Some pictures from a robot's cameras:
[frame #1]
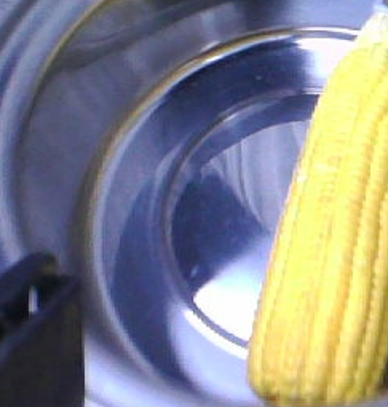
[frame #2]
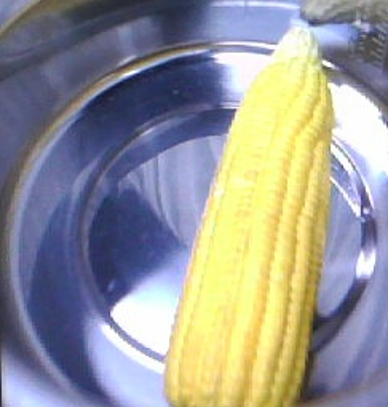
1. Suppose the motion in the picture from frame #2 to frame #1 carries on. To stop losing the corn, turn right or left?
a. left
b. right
b. right
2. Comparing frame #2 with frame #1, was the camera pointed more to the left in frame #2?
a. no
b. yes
a. no
